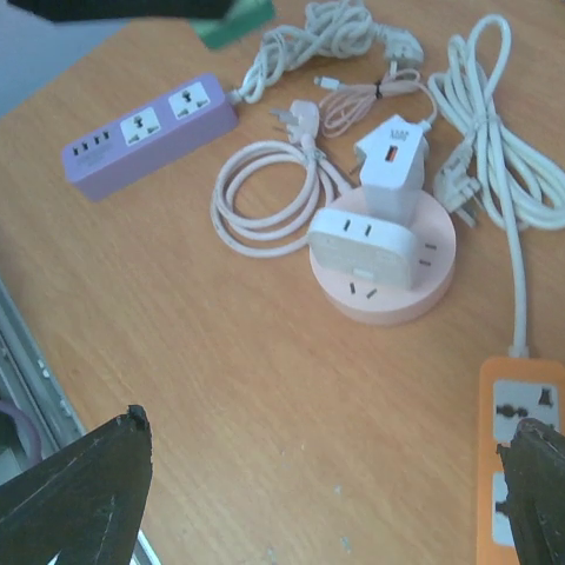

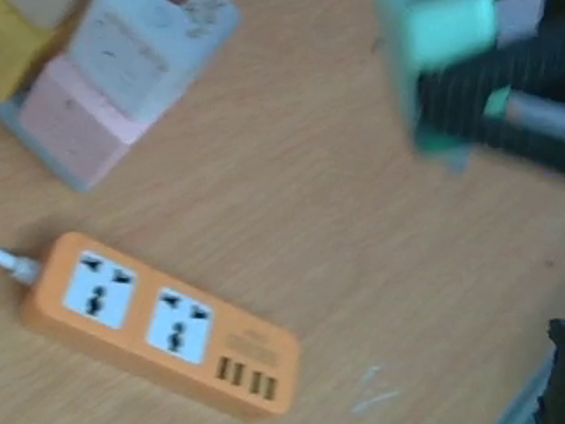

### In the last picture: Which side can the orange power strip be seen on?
left

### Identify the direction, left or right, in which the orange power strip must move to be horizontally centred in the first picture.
left

